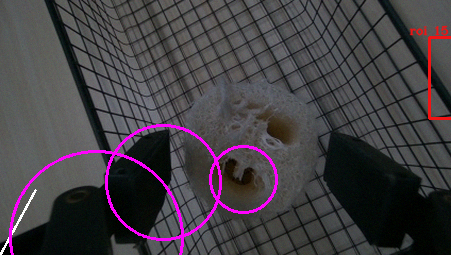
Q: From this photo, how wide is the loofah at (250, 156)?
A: 5.4cm
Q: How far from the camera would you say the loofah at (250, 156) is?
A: 9.8cm
